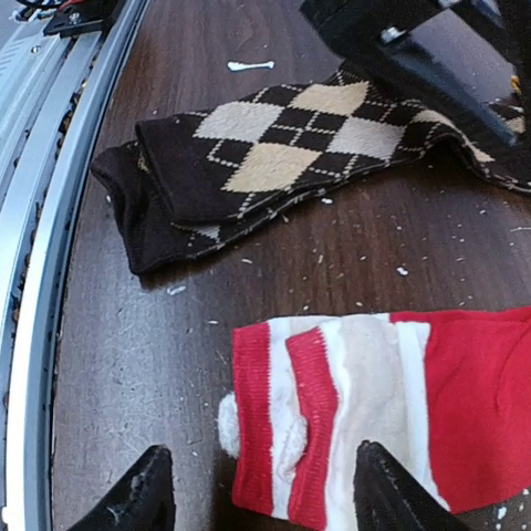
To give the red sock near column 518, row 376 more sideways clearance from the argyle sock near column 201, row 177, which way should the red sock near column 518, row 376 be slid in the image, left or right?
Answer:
right
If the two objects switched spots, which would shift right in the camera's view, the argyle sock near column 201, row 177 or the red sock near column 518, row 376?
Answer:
the argyle sock
